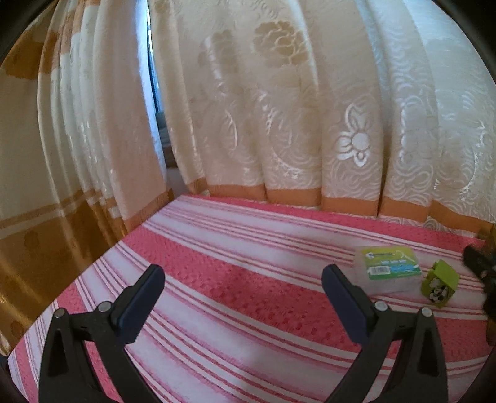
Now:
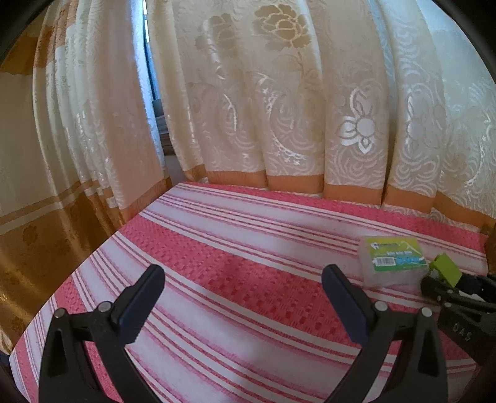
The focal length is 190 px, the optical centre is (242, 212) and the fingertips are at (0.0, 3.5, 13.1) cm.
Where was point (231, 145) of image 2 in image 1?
[232, 160]
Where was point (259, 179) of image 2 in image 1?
[259, 192]
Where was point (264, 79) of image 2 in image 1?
[264, 95]
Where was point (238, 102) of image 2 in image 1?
[238, 118]
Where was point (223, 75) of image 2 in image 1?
[224, 91]
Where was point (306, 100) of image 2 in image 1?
[303, 116]
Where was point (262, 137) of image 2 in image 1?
[261, 152]
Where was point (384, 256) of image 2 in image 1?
[379, 265]
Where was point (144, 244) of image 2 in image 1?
[147, 254]
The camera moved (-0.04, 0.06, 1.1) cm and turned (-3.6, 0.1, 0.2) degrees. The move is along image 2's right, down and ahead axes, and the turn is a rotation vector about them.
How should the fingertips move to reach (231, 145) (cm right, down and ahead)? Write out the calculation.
Match in image 1: (232, 160)
Lens distortion: small
Corrected for the turn = (232, 160) rotated by (3.6, -0.1, -0.2) degrees = (231, 147)
Disparity in y = 147 - 145 = 2 px, too small to triangulate
Depth ≈ 29.6 cm
Right of the camera ≈ -1.8 cm
Down from the camera ≈ -10.8 cm
Offset = (right, down, depth) - fingertips = (-1.8, -10.8, 29.6) - (0.0, 3.5, 13.1) = (-1.8, -14.3, 16.5) cm
Between the fingers? no
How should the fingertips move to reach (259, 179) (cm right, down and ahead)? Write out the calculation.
Match in image 1: (259, 192)
Lens distortion: small
Corrected for the turn = (259, 192) rotated by (3.6, -0.1, -0.2) degrees = (259, 180)
Disparity in y = 180 - 179 = 1 px, too small to triangulate
Depth ≈ 31.5 cm
Right of the camera ≈ 2.9 cm
Down from the camera ≈ -5.6 cm
Offset = (right, down, depth) - fingertips = (2.9, -5.6, 31.5) - (0.0, 3.5, 13.1) = (2.9, -9.1, 18.4) cm
Between the fingers? no
